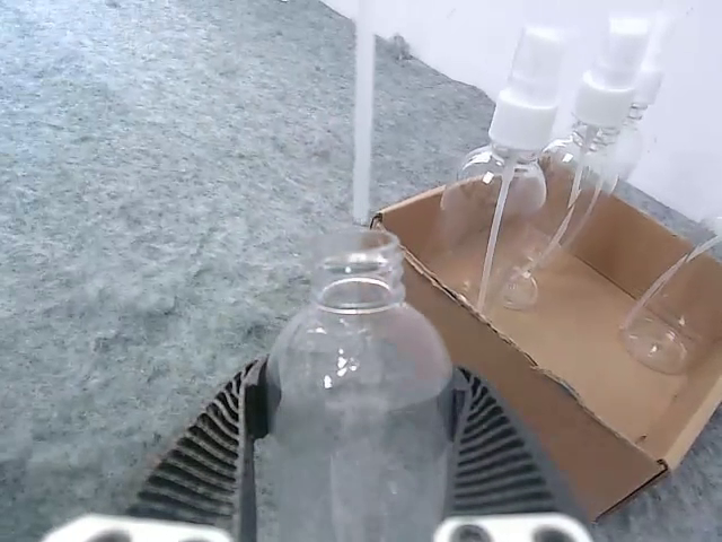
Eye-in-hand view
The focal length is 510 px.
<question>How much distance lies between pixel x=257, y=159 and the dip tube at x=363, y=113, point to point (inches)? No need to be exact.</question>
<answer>5 in</answer>
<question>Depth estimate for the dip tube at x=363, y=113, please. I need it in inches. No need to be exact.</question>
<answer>17 in</answer>
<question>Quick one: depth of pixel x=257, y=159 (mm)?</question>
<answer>347 mm</answer>
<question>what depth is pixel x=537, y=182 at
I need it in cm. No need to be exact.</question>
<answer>21 cm</answer>
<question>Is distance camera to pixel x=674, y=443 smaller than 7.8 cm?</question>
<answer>no</answer>
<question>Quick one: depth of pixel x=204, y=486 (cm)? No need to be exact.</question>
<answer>8 cm</answer>
